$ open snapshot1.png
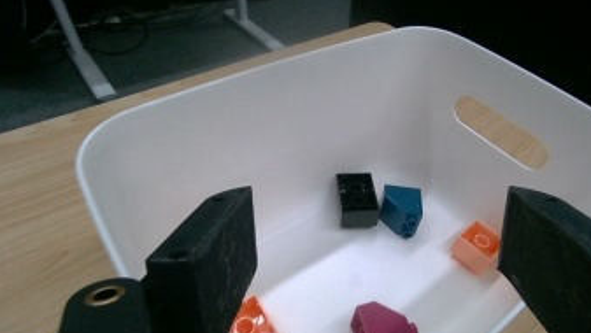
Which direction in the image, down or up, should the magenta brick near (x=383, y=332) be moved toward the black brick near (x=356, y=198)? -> Up.
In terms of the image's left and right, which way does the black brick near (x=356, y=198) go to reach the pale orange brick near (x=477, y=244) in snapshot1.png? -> Right.
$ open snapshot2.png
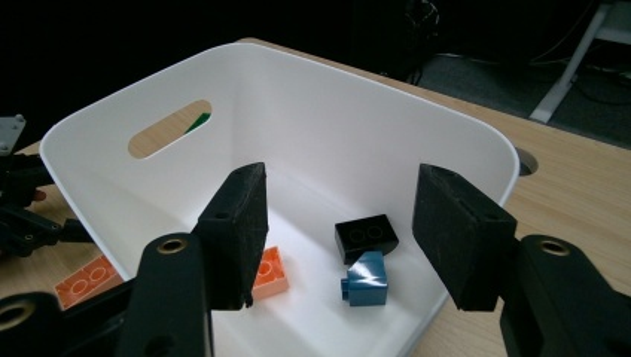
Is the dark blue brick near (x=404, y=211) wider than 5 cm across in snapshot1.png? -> No.
